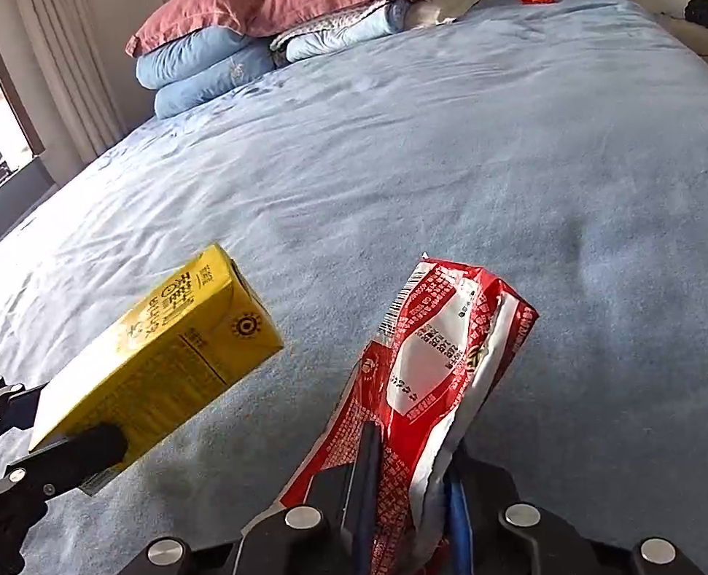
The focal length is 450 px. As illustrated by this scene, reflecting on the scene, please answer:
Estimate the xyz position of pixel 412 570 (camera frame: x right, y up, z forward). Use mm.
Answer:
(13, -70, 95)

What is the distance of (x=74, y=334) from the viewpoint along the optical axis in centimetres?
35.5

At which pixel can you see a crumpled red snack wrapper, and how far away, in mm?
(437, 371), 103 mm

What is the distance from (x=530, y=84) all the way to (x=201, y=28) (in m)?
1.35

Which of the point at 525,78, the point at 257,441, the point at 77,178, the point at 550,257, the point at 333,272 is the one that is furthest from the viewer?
the point at 77,178

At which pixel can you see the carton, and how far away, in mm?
(174, 356), 158 mm

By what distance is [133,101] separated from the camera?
6.570 ft

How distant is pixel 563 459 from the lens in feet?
0.43

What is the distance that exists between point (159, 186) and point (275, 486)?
57.9 cm

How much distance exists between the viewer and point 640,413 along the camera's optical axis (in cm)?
13.2

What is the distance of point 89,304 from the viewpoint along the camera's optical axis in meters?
0.39

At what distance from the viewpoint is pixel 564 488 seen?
0.403 ft

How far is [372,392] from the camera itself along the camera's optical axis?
0.12 metres

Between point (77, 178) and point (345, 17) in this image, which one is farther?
point (77, 178)

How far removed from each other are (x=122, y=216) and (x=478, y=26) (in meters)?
0.83

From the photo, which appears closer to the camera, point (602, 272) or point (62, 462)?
point (62, 462)

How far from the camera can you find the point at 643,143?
0.27 m

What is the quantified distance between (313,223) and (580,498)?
256 mm

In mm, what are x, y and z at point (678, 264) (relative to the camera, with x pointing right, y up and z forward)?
(158, 15, 178)
